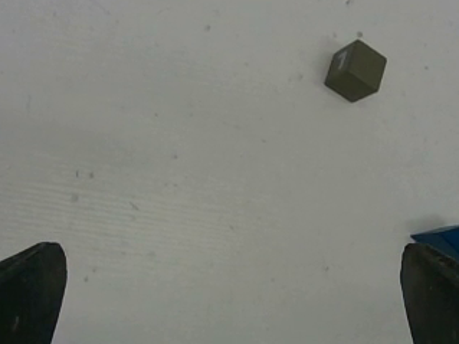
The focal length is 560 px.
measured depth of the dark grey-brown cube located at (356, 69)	39.4 cm
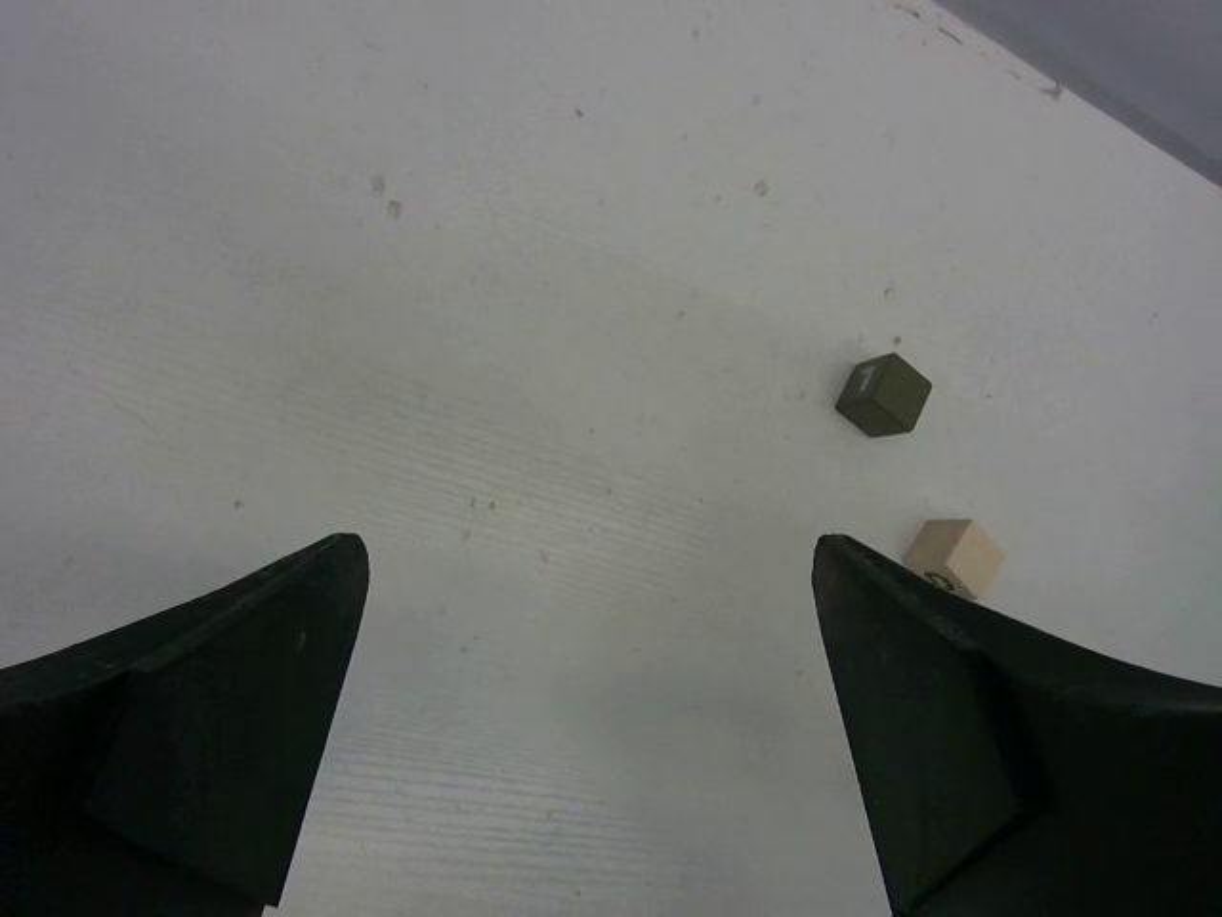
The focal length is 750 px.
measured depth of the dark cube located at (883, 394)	36.0 cm
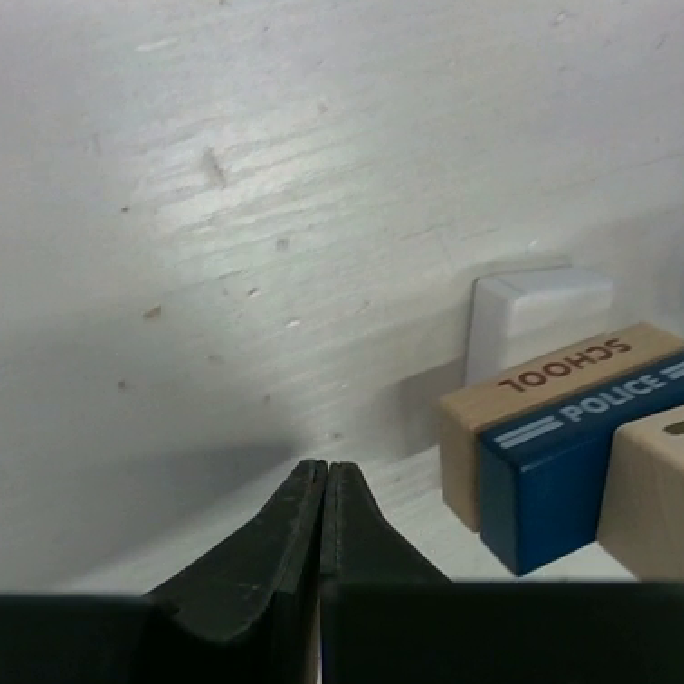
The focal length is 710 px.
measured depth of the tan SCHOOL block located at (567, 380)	14.7 cm
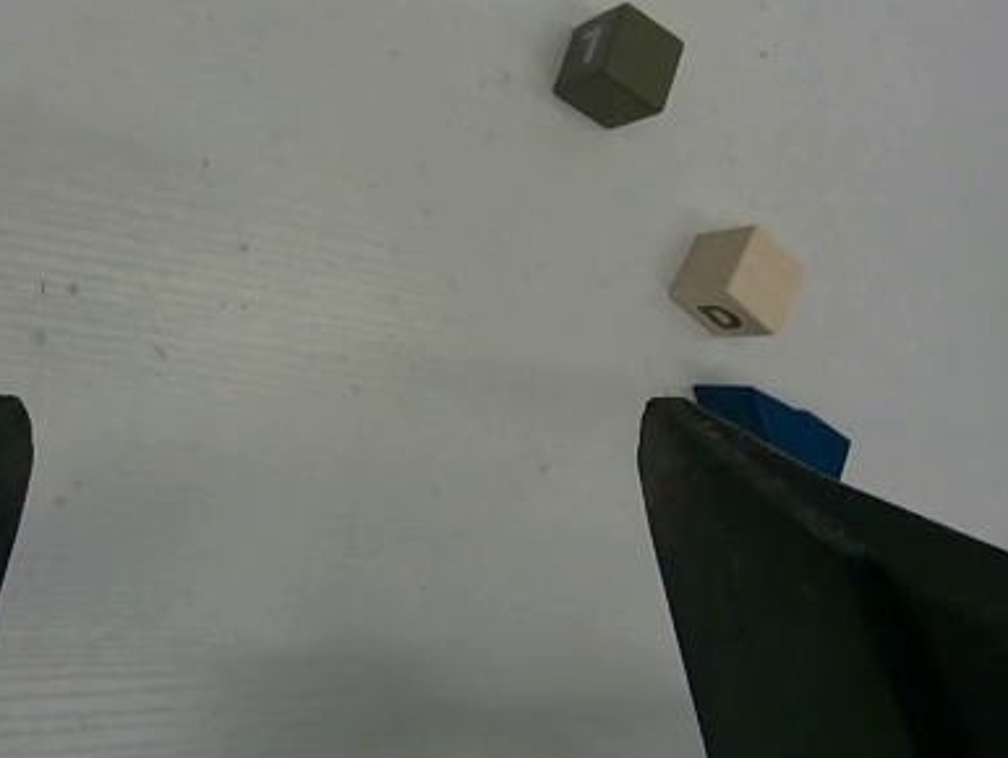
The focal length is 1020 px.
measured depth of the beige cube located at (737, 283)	36.5 cm
